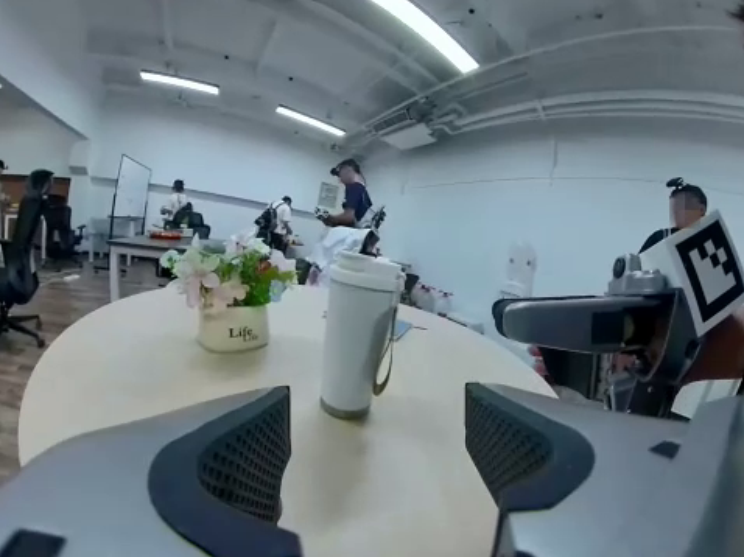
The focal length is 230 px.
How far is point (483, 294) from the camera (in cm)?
292.1
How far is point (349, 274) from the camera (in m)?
0.237
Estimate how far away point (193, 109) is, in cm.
319.5
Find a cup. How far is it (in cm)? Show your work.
Location: (357, 338)
Edges: (326, 331), (389, 343)
Span in pixels = sqrt((389 - 326)**2 + (343 - 331)**2) = 64 px
Real span ~ 7.2 cm
Distance from the camera = focal length * real span / span in pixels = 230 * 7.2 / 64 = 25.9 cm
